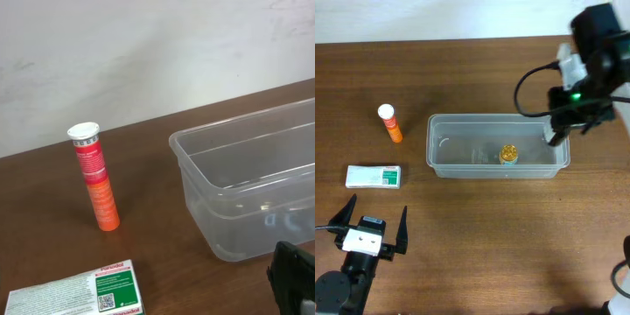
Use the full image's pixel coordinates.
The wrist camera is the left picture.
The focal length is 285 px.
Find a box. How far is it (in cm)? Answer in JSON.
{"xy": [75, 293], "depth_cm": 25.2}
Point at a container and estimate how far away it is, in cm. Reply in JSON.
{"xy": [223, 206], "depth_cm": 24.4}
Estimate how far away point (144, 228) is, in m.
0.354
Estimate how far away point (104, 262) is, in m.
0.317
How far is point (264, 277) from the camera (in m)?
0.268
